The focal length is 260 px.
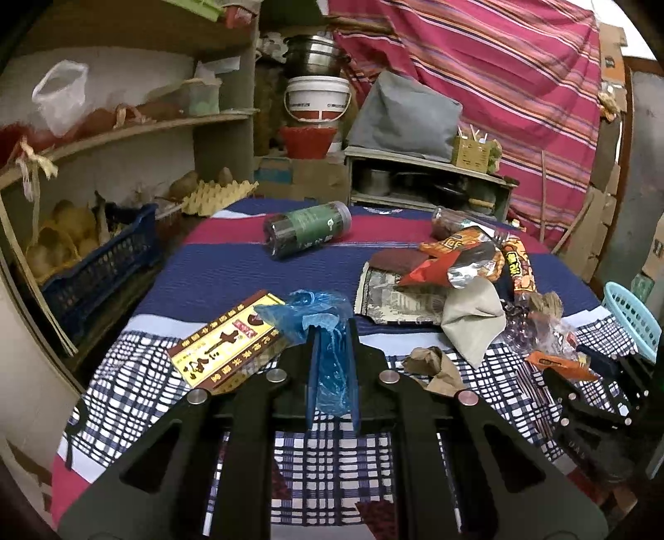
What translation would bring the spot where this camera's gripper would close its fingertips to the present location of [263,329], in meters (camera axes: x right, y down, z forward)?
(-0.059, 0.021, 0.083)

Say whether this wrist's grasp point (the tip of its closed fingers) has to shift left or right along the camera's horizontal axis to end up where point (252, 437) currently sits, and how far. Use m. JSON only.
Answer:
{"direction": "left", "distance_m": 0.019}

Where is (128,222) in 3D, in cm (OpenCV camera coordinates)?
(-45.0, -9.4, 42.9)

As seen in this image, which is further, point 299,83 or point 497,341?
point 299,83

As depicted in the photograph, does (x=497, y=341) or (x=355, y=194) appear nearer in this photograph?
(x=497, y=341)

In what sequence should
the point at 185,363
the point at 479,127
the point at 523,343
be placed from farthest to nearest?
the point at 479,127, the point at 523,343, the point at 185,363

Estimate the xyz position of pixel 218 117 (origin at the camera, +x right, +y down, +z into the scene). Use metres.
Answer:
(-0.324, -0.420, 0.596)

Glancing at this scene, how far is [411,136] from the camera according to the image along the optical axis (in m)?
0.95

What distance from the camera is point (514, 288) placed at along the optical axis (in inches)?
10.73

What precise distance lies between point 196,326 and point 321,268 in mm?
172

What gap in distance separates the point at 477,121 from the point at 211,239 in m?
1.42

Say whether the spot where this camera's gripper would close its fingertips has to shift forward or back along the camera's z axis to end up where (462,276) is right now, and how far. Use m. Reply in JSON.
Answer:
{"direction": "forward", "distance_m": 0.071}

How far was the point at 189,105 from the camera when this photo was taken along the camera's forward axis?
0.53m

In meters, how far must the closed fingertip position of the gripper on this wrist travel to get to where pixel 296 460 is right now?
0.10

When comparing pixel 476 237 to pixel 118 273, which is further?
pixel 118 273

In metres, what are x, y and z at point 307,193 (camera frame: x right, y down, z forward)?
(-0.091, -0.262, 0.918)

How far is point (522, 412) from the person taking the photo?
0.15m

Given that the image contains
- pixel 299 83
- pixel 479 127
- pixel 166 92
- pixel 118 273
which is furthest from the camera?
pixel 479 127

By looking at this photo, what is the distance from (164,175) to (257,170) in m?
0.35

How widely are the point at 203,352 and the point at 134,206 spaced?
51.9 centimetres

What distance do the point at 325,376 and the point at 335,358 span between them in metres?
0.01

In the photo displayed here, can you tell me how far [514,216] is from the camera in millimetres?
1306

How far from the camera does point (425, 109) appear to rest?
2.877ft

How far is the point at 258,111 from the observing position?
0.80 metres

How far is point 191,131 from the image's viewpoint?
796mm

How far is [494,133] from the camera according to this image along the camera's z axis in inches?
43.15

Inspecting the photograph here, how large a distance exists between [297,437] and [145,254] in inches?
19.13
